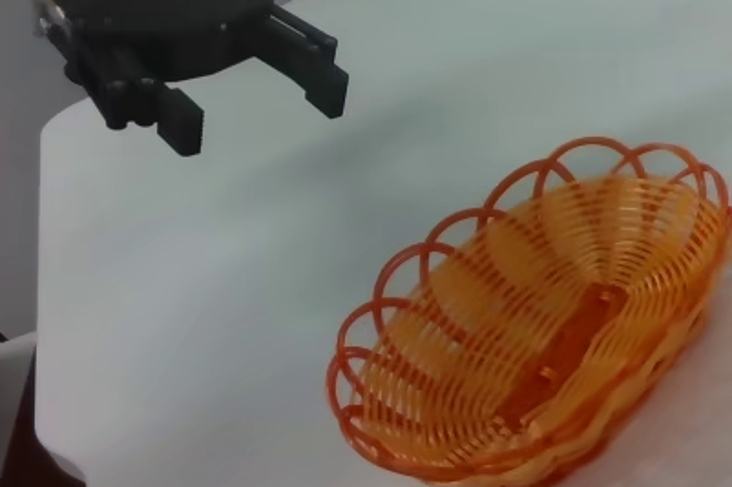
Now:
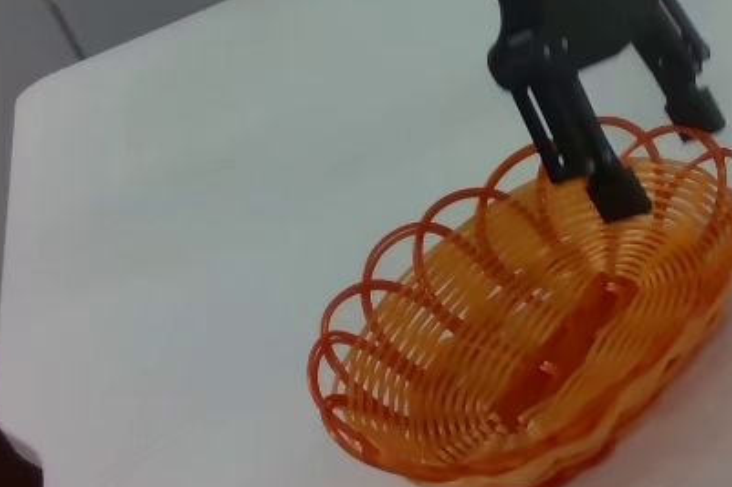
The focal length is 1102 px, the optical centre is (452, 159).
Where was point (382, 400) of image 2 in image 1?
[395, 408]
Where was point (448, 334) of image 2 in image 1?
[454, 345]
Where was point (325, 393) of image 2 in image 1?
[343, 404]
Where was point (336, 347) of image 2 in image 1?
[352, 361]
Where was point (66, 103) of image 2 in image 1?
[90, 132]
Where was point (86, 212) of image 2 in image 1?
[114, 238]
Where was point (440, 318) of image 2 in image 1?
[447, 330]
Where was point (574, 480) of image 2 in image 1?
[570, 477]
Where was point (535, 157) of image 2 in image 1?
[530, 177]
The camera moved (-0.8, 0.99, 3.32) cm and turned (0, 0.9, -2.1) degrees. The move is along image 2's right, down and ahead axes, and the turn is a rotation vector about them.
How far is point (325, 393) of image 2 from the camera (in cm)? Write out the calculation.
In image 1: (343, 404)
Lens distortion: small
Without the rotation = (343, 404) rotated by (0, -0.9, 2.1) degrees = (317, 400)
Parallax in x = 317 - 325 = -8 px, too small to triangulate
Depth by eye ≈ 41.3 cm
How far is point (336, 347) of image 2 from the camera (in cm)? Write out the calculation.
In image 1: (352, 361)
Lens distortion: small
Without the rotation = (352, 361) rotated by (0, -0.9, 2.1) degrees = (327, 357)
Parallax in y = 357 - 347 = 10 px
Pixels from centre = 357 - 159 = 198 px
Depth = (focal length × move down - pixels from centre × move ahead) / parallax = (1102 × 0.99 - 198 × 3.32) / 10 = (1090.98 - 657.36) / 10 = 433.62 / 10 = 43.4 cm
